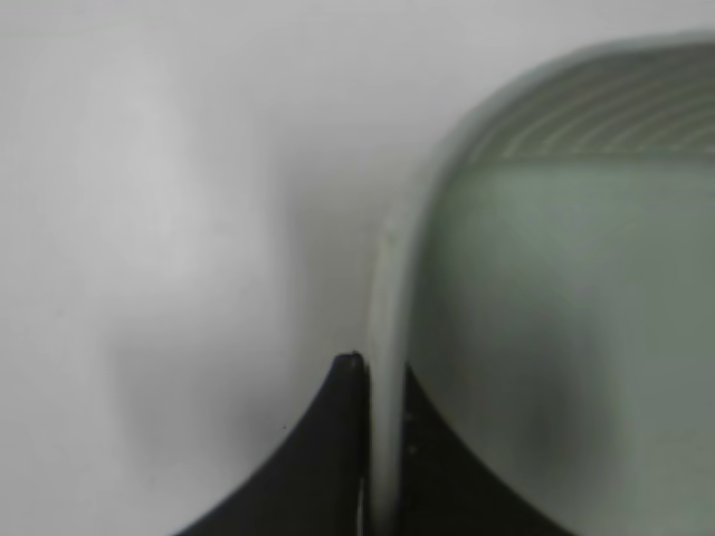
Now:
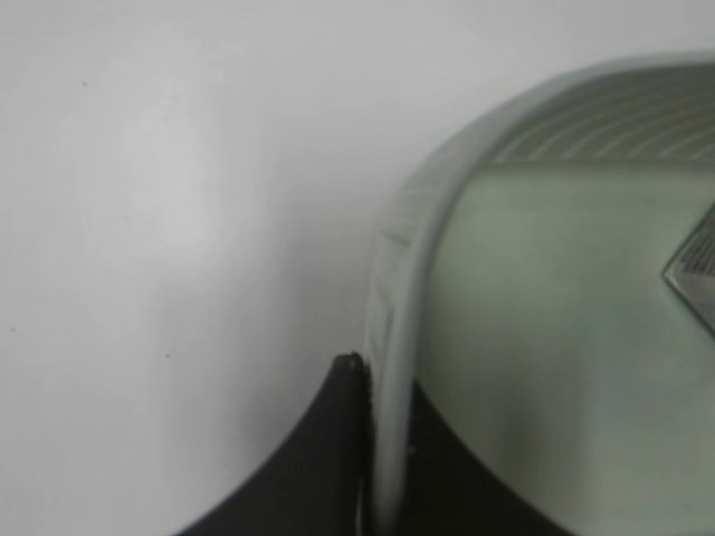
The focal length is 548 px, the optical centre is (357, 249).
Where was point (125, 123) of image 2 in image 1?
[72, 175]
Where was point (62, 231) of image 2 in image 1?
[3, 335]
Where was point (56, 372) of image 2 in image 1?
[23, 519]
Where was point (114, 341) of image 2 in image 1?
[94, 472]
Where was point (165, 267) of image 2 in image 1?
[152, 366]
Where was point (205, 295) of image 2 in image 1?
[210, 397]
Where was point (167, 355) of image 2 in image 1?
[167, 482]
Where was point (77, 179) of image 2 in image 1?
[15, 261]
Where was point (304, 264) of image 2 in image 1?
[342, 340]
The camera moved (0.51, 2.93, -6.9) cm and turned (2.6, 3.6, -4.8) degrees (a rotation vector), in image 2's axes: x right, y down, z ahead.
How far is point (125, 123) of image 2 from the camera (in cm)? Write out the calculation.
In image 1: (72, 175)
Lens distortion: small
Corrected for the turn = (72, 175) rotated by (-2.6, -3.6, 4.8) degrees = (35, 172)
Parallax in x = 35 - 125 = -90 px
Pixels from centre = 35 - 357 = -322 px
Depth = (focal length * move right - pixels from centre * move ahead) / parallax = (548 * 0.51 - (-322) * (-6.9)) / (-90) = (279.48 - 2221.8) / (-90) = -1942.32 / (-90) = 21.6 cm
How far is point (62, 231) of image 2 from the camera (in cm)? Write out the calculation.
In image 1: (3, 335)
Lens distortion: small
Corrected for the turn = (3, 335) rotated by (-2.6, -3.6, 4.8) degrees = (-58, 332)
Parallax in x = -58 - 62 = -120 px
Pixels from centre = -58 - 357 = -415 px
Depth = (focal length * move right - pixels from centre * move ahead) / parallax = (548 * 0.51 - (-415) * (-6.9)) / (-120) = (279.48 - 2863.5) / (-120) = -2584.02 / (-120) = 21.5 cm
